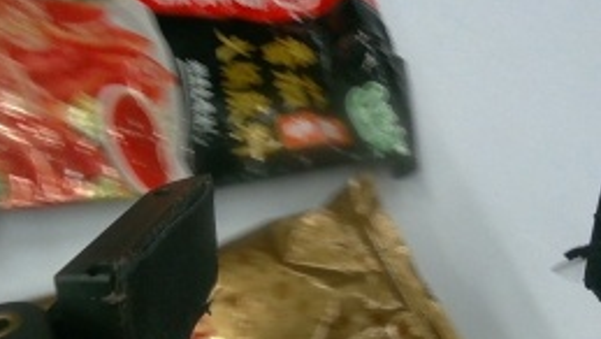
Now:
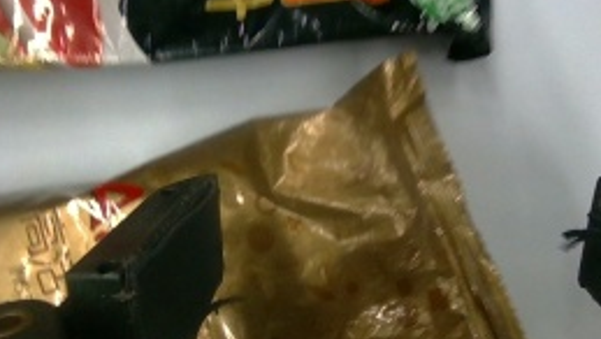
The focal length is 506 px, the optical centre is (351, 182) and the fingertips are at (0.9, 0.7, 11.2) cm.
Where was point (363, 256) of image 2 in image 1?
[349, 299]
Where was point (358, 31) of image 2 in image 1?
[333, 161]
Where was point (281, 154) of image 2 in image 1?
[288, 237]
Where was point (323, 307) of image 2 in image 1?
[324, 335]
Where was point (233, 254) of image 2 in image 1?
[262, 301]
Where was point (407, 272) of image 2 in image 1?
[380, 310]
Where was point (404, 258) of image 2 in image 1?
[378, 300]
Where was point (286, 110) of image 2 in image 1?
[291, 211]
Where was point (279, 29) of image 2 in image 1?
[282, 163]
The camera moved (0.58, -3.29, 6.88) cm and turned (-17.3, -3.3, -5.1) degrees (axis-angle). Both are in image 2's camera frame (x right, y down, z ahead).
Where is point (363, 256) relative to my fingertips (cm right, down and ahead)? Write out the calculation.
Match in image 1: (349, 299)
Lens distortion: small
Corrected for the turn = (349, 299) rotated by (17.3, 3.3, 5.1) degrees = (375, 145)
Disparity in y = 145 - 256 = -111 px
Pixels from centre = 145 - 182 = -37 px
Depth = (focal length × move down - pixels from centre × move ahead) / disparity = (506 × (-3.29) - (-37) × 6.88) / (-111) = (-1664.74 - (-254.56)) / (-111) = -1410.18 / (-111) = 12.7 cm
Right of the camera = (x - centre x) × depth / focal length = (363 - 351) × 12.7 / 506 = 0.3 cm
Down from the camera = (y - centre y) × depth / focal length = (256 - 182) × 12.7 / 506 = 1.9 cm
Offset = (right, down, depth) - fingertips = (0.3, 1.9, 12.7) - (0.9, 0.7, 11.2) = (-0.6, 1.2, 1.5) cm
Between the fingers? maybe
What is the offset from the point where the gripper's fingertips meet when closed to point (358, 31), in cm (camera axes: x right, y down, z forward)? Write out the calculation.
Match in image 1: (333, 161)
Lens distortion: small
Corrected for the turn = (333, 161) rotated by (17.3, 3.3, 5.1) degrees = (371, 1)
Disparity in y = 1 - 31 = -30 px
Pixels from centre = 1 - 182 = -181 px
Depth = (focal length × move down - pixels from centre × move ahead) / disparity = (506 × (-3.29) - (-181) × 6.88) / (-30) = (-1664.74 - (-1245.28)) / (-30) = -419.46 / (-30) = 14.0 cm
Right of the camera = (x - centre x) × depth / focal length = (358 - 351) × 14.0 / 506 = 0.2 cm
Down from the camera = (y - centre y) × depth / focal length = (31 - 182) × 14.0 / 506 = -4.2 cm
Offset = (right, down, depth) - fingertips = (0.2, -4.2, 14.0) - (0.9, 0.7, 11.2) = (-0.7, -4.9, 2.8) cm
Between the fingers? no
